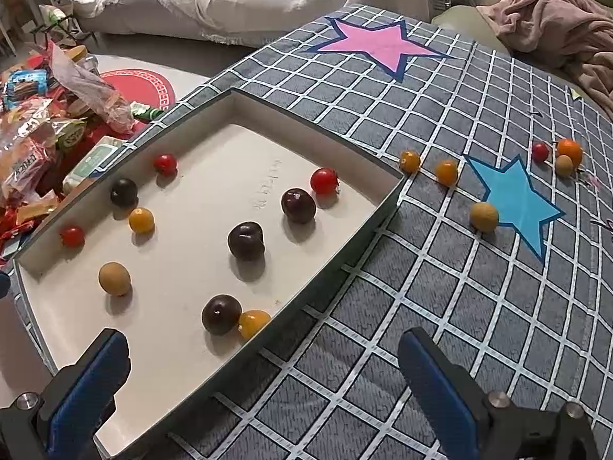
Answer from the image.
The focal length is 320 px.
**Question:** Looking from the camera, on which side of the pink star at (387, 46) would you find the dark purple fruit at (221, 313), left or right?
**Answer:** Left

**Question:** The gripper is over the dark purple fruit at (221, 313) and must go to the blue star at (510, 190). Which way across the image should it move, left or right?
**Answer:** Right

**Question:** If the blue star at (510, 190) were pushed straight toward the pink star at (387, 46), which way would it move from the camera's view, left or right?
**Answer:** Left

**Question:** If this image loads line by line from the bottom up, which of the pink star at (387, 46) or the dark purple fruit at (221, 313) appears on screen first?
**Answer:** The dark purple fruit

